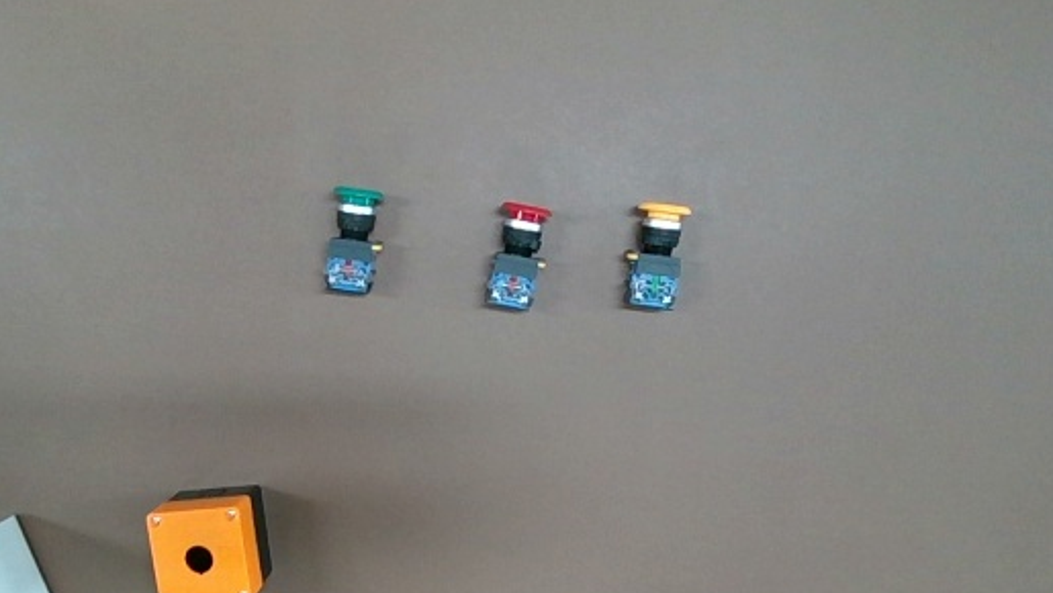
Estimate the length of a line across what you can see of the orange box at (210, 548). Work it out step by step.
Actual size ≈ 8.5 cm
Endpoints: (152, 555), (266, 542)
Apparent size = √((266 − 152)² + (555 − 542)²) = 115 px
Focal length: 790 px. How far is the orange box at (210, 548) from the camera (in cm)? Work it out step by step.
Depth = focal length × actual size ÷ apparent size = 790 × 8.5 ÷ 115 = 58.4 cm
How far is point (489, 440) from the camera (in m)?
0.642
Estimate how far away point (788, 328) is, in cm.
62.1
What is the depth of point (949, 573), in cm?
64.8
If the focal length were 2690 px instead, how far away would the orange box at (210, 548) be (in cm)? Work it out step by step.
Depth = focal length × actual size ÷ apparent size = 2690 × 8.5 ÷ 115 = 198.8 cm
